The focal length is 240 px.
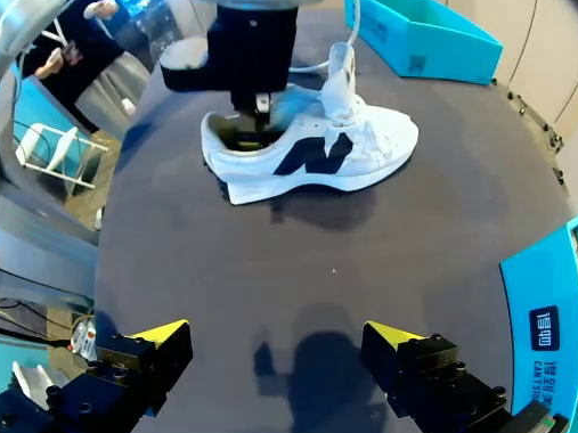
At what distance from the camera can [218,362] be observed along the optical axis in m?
0.241

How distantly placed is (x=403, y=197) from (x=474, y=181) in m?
0.145

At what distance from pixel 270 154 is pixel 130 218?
0.920 feet

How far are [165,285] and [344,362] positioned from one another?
0.834 feet

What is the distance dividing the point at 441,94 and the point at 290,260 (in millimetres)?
466

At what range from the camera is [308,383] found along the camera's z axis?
221 mm

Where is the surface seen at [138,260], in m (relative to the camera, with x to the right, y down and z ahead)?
(-0.233, 0.064, 0.315)

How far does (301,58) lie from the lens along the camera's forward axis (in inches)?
18.95

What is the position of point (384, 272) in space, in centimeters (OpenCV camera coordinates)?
(11.4, 6.5, 26.3)

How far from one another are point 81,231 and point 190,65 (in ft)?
2.393

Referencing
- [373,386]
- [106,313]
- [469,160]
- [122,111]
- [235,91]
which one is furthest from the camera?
[122,111]

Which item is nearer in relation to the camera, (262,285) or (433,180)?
(262,285)

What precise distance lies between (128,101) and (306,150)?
140.4 centimetres

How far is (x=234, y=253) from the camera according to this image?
299mm

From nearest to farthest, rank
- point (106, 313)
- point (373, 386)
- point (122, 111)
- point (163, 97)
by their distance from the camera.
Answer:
point (373, 386), point (106, 313), point (163, 97), point (122, 111)

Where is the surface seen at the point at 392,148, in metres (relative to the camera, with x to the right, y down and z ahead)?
(0.130, -0.087, 0.274)

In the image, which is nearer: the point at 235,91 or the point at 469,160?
the point at 235,91

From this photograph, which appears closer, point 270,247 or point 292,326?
point 292,326

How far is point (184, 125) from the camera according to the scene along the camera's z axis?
0.429 metres

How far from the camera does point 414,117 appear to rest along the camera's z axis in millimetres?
361

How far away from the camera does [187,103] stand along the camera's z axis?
1.530 feet

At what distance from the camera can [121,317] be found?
27.9 cm

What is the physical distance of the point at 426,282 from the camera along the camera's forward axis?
0.821ft
